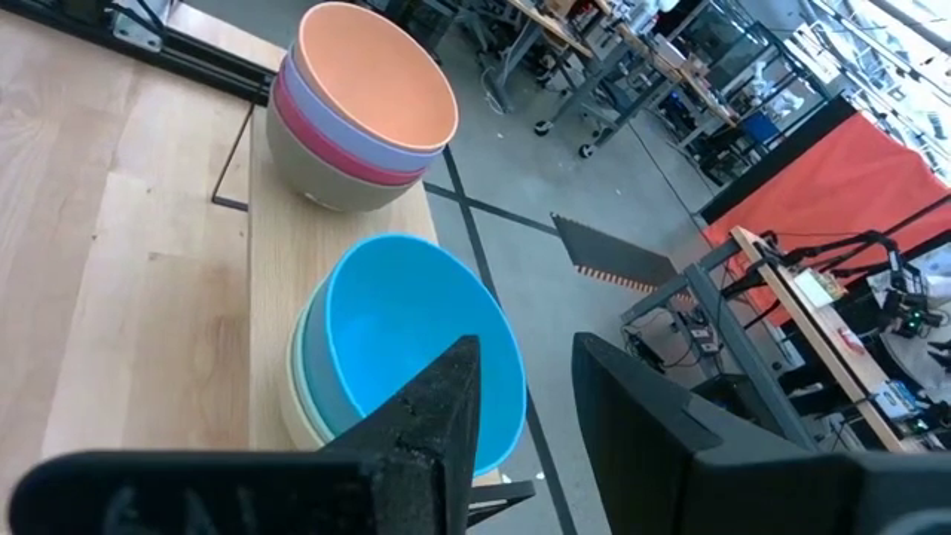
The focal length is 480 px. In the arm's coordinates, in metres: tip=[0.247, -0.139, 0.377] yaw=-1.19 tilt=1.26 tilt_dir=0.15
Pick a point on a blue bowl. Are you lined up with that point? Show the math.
Blue bowl: pixel (401, 299)
Where the gripper would land, going straight down: below the image
Error right in the image: about 0.038 m
Error up in the image: about 0.163 m
Image right, in the arm's axes = (cos(yaw), sin(yaw)) = (cos(-1.19), sin(-1.19)) = (0.372, -0.928)
Image up, in the arm's axes = (-sin(yaw), cos(yaw)) = (0.928, 0.372)
Move = error right * image right + error up * image up = 0.038 * (0.372, -0.928) + 0.163 * (0.928, 0.372) = (0.165, 0.025) m
Goal = tip + move = (0.247, -0.139) + (0.165, 0.025) = (0.412, -0.114) m
Length of the move = sqrt(0.165^2 + 0.025^2) = 0.167 m
Lined up (within 0.02 m)? 0.167 >= 0.02, so no
